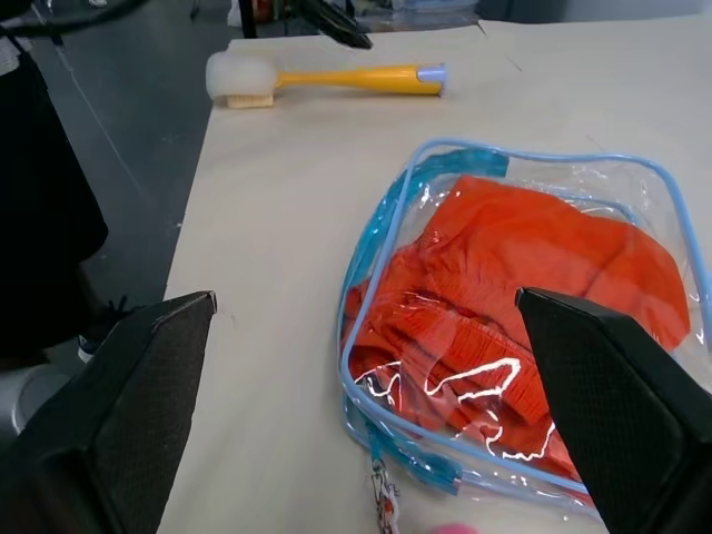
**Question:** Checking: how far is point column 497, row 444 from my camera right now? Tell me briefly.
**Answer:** Maybe 20.1 centimetres.

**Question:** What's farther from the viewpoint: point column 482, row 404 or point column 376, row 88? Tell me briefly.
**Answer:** Point column 376, row 88, by depth.

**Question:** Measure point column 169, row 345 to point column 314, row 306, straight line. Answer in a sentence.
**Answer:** That's roughly 20.8 centimetres.

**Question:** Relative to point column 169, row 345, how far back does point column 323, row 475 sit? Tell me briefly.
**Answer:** Something like 13.4 centimetres.

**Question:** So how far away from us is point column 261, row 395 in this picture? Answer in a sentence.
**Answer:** It's about 24.1 centimetres away.

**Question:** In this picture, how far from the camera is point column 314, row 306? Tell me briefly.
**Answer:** About 28.3 centimetres from the camera.

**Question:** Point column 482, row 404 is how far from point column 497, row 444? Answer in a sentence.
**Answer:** I get 1.9 centimetres.

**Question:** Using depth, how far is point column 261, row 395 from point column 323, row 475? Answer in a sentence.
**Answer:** The distance is about 5.5 centimetres.

